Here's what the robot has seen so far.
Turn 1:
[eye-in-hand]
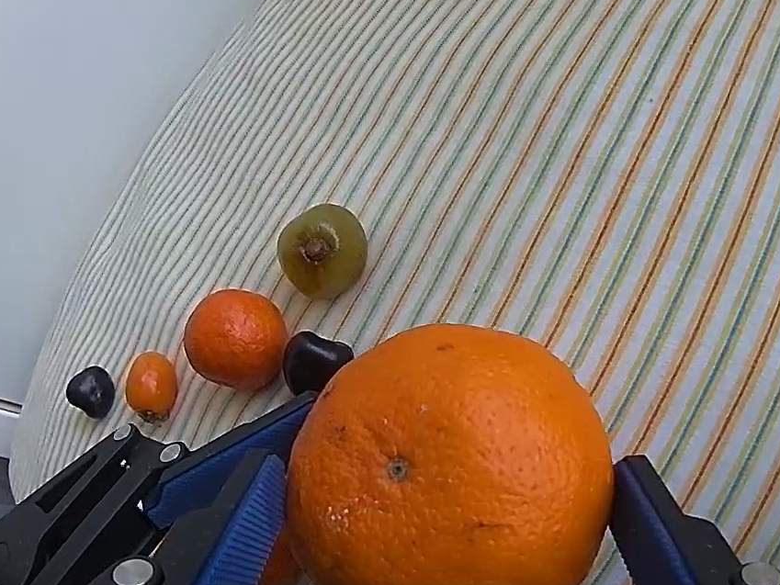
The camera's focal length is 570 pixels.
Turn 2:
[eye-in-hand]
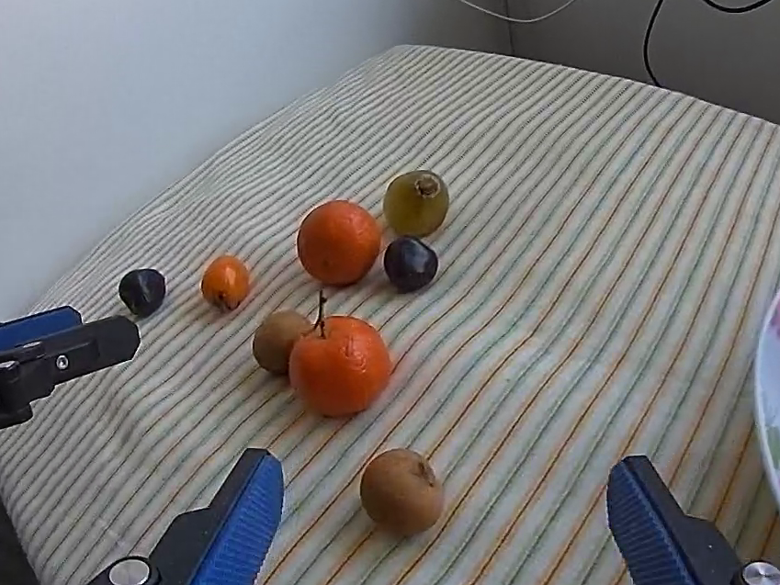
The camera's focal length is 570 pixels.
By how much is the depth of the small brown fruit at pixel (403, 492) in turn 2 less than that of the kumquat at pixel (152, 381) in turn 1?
2.3 inches
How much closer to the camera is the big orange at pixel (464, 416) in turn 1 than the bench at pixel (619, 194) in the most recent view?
6.7 inches
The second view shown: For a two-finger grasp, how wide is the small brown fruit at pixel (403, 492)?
1.0 inches
